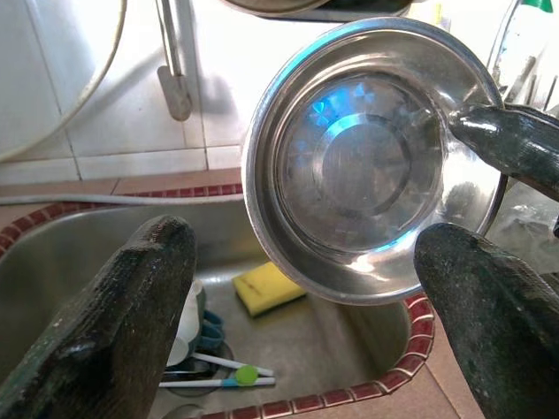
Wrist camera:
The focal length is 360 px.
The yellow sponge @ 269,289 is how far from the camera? I'd estimate 51.5 cm.
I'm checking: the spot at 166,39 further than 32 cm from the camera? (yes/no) yes
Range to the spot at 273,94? It's roughly 16.4 cm from the lens.
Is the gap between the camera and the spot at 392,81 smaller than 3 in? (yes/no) no
